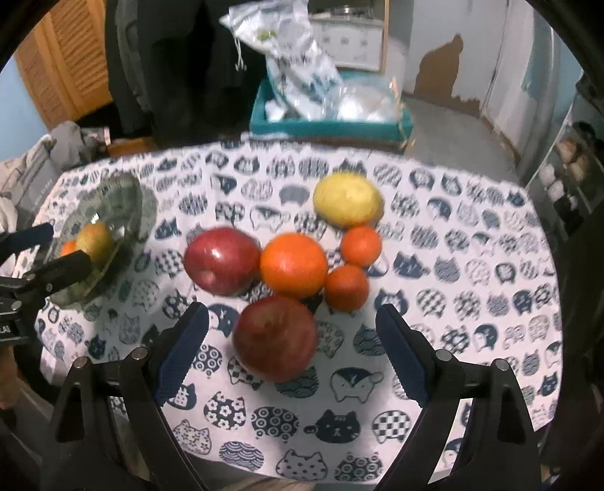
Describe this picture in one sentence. A gripper reaches toward a group of red, orange and yellow fruit on a table with a patterned cloth.
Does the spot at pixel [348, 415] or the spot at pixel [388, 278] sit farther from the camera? The spot at pixel [388, 278]
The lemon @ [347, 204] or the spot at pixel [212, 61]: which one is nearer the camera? The lemon @ [347, 204]
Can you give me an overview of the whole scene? Several pieces of fruit are grouped in the middle of a table with a patterned cloth, and a see-through dish holding more fruit sits to the left. Dark gripper fingers reach in from the bottom of the view, and part of another dark device shows at the left edge. Behind the table are a teal container with plastic bags, a slatted wooden door and a rack on the right.
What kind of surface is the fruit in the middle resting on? It is resting on a table covered with a white cloth printed with dark patterned animal shapes.
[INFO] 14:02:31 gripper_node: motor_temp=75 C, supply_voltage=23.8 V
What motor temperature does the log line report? 75 C
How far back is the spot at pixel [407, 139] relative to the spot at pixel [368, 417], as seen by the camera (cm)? 27.3 centimetres
